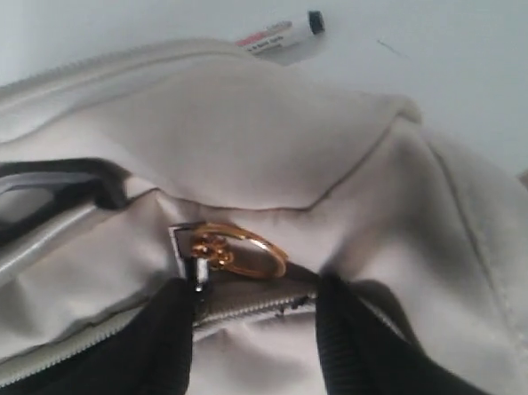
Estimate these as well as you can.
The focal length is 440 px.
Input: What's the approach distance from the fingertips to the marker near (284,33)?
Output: Something like 7 inches.
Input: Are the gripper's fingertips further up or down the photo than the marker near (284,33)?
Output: In the photo, the gripper's fingertips appear further down.
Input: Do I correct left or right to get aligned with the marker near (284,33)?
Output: Right, that's it.
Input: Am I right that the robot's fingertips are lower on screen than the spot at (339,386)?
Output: No.
